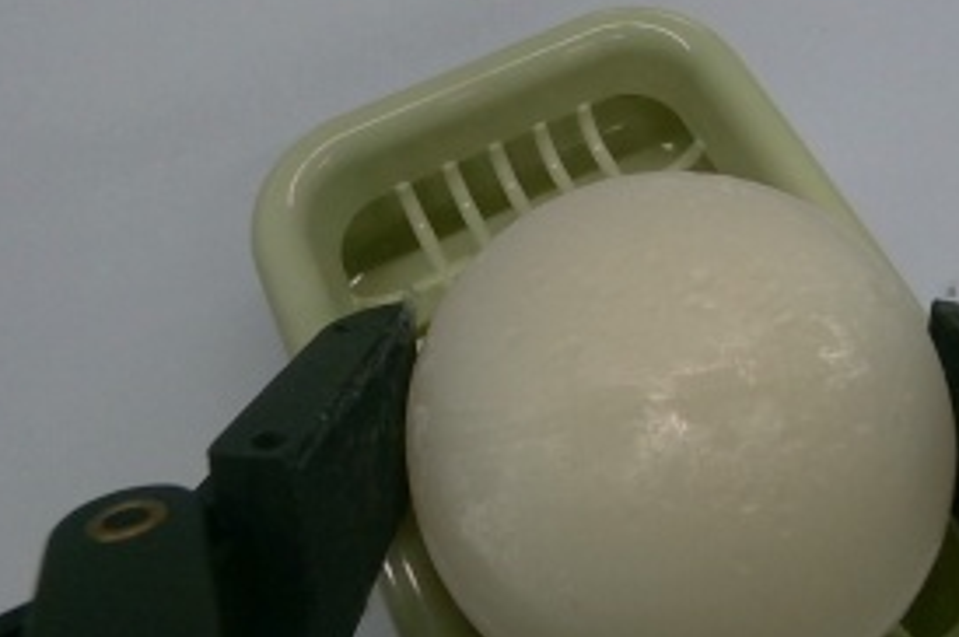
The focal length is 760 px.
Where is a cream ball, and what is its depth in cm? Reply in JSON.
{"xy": [680, 456], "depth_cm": 7.1}
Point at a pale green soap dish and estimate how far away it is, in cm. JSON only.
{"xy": [621, 96], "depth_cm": 13.6}
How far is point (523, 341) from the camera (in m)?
0.078
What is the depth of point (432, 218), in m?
0.136
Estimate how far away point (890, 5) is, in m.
0.172
